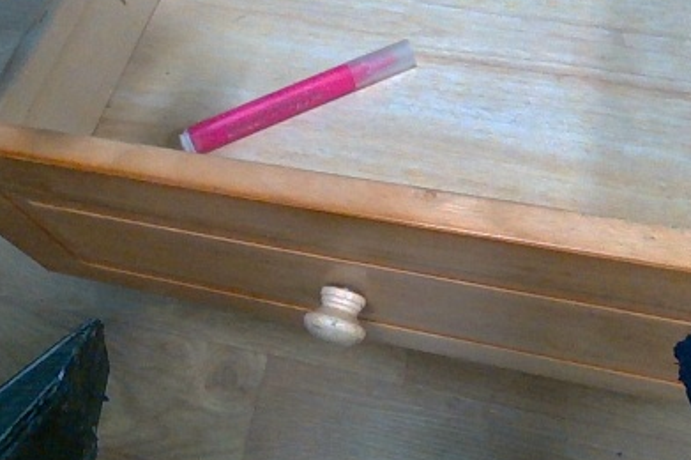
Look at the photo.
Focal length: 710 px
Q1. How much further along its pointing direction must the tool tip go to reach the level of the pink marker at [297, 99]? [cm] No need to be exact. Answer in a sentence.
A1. Moving straight along its axis, the tool tip reaches the level of the pink marker at [297, 99] after 26 cm.

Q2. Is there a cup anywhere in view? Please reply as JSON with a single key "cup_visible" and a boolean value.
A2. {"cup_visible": false}

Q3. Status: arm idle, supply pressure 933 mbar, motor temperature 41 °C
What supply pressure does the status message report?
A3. The supply pressure is reported as 933 mbar.

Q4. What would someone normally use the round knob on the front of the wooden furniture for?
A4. Pulling it open or pushing it shut

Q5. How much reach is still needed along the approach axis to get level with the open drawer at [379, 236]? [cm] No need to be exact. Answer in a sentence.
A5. Only counting the approach direction, the open drawer at [379, 236] is forward of the fingertip plane by 11 cm.

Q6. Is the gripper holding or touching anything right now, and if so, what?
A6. Nothing

